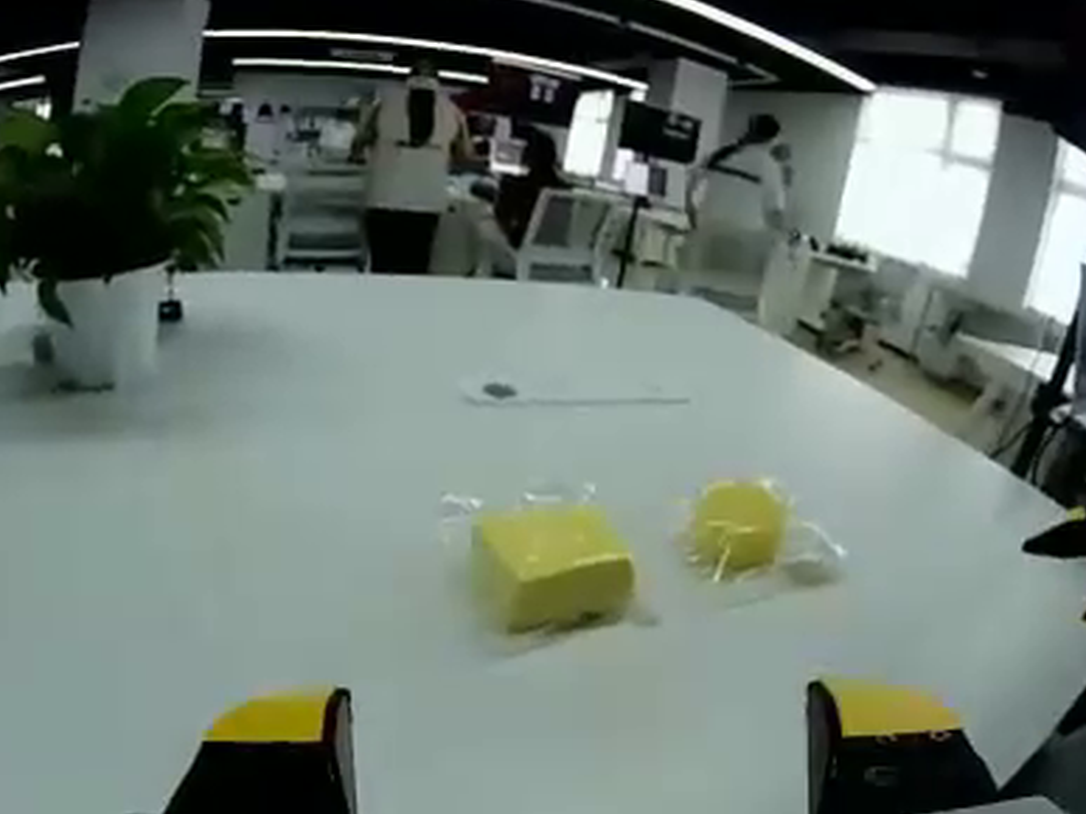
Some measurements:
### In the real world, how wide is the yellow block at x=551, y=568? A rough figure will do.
I'd put it at 101 millimetres.

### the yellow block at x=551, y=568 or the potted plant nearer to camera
the yellow block

